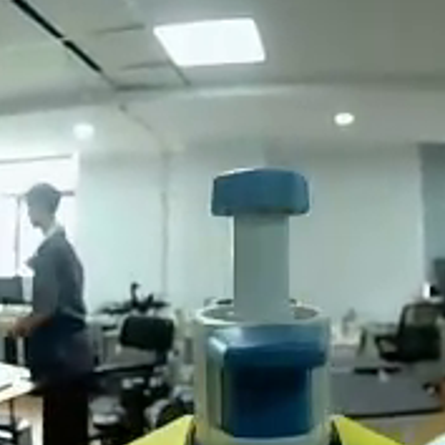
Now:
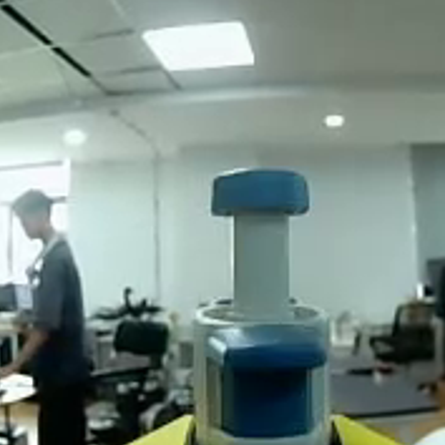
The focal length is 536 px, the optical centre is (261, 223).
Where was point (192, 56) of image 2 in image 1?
[202, 52]
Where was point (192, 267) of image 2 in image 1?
[199, 263]
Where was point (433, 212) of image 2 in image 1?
[441, 212]
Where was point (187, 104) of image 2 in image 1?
[196, 100]
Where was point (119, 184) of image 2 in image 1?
[127, 179]
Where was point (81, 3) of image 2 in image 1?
out of view
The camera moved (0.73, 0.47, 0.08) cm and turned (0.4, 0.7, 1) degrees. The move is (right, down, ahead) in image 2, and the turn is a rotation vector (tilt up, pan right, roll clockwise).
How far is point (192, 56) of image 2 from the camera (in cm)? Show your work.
Match in image 1: (202, 52)
Lens distortion: too large to triangulate
Depth by eye ≈ 329.0 cm
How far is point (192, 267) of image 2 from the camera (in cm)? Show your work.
Match in image 1: (199, 263)
Lens distortion: small
Without the rotation = (199, 263) rotated by (-0.4, -0.7, -1) degrees = (193, 268)
Parallax in x = 193 - 192 = 1 px, too small to triangulate
Depth by eye ≈ 535.9 cm
